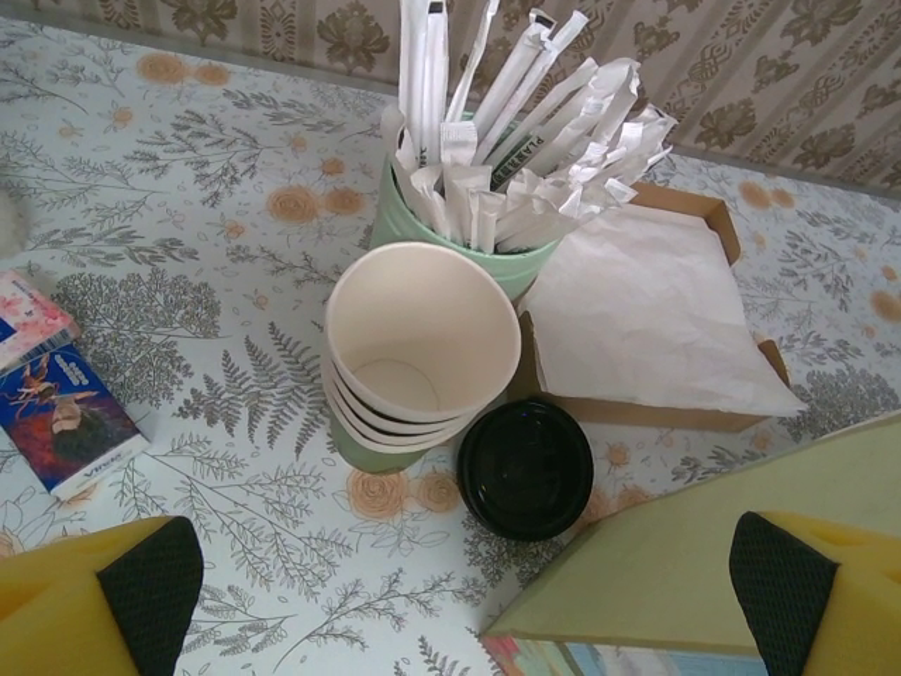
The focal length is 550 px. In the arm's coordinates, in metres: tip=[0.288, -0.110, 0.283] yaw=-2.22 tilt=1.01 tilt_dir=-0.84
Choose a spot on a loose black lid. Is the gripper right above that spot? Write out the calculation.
Loose black lid: at (525, 469)
Where the gripper would land: (336, 622)
Error right in the image ≈ 0.115 m
Error up in the image ≈ 0.091 m
Image right, in the arm's axes = (cos(yaw), sin(yaw)) = (cos(-2.22), sin(-2.22)) = (-0.605, -0.797)
Image up, in the arm's axes = (-sin(yaw), cos(yaw)) = (0.797, -0.605)
Move = error right × image right + error up × image up = 0.115 × (-0.605, -0.797) + 0.091 × (0.797, -0.605) = (0.003, -0.147) m
Goal = tip + move = (0.288, -0.110) + (0.003, -0.147) = (0.291, -0.257) m
Distance to move = √(0.003² + (-0.147)²) = 0.147 m
Lined up (within 0.02 m)? 0.147 ≥ 0.02, so no
